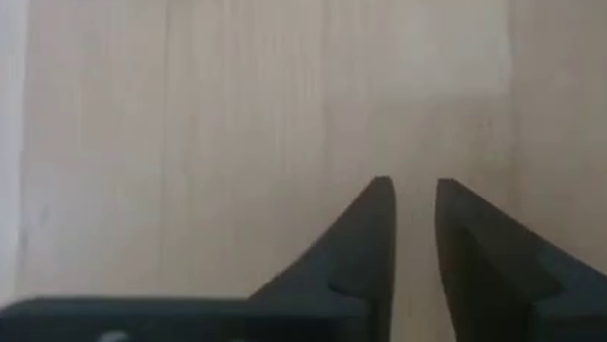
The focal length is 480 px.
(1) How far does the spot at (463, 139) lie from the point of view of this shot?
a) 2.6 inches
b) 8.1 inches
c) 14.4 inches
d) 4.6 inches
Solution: d) 4.6 inches
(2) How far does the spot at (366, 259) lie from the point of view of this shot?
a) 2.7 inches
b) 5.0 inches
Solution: a) 2.7 inches
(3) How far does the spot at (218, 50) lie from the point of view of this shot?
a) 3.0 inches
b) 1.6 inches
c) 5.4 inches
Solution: c) 5.4 inches
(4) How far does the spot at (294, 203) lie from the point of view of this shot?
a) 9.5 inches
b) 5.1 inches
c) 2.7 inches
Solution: b) 5.1 inches
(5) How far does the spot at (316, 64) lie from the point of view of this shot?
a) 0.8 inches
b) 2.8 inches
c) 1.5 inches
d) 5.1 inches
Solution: d) 5.1 inches
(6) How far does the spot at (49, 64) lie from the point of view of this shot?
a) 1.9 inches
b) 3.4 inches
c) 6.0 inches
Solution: c) 6.0 inches
